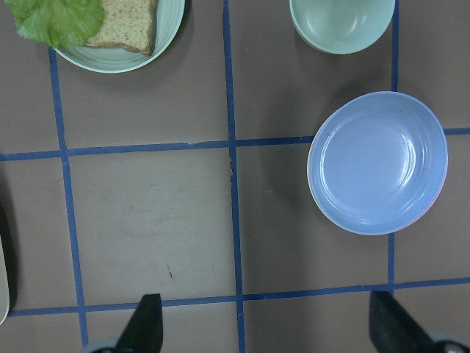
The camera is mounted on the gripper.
Prompt: Looking at the image, is the blue plate located at (377, 163) situated on the gripper's left or right?
Response: right

Prompt: Describe the move, relative to the hand, that would put the fingertips at the cream-white plate located at (118, 60).
Response: left: 179 mm, up: 183 mm and forward: 331 mm

Prompt: In gripper-forward terms, how far away is the blue plate located at (377, 163) from the tips?
Response: 360 mm

